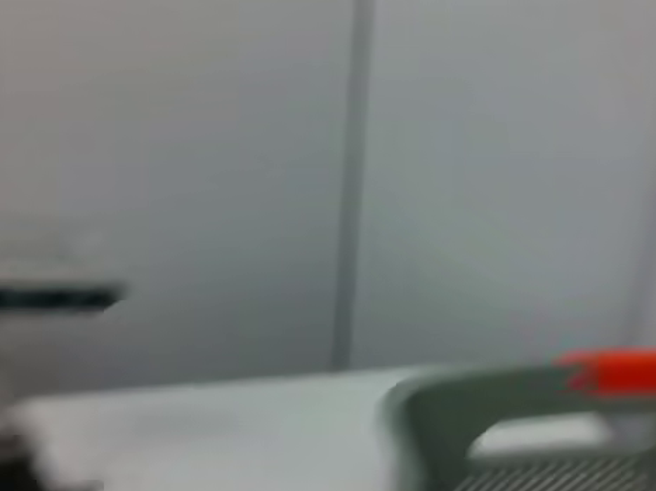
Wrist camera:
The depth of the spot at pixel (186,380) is 83cm.
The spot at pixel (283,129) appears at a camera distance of 74cm.
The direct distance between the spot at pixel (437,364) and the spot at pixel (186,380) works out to 25cm.
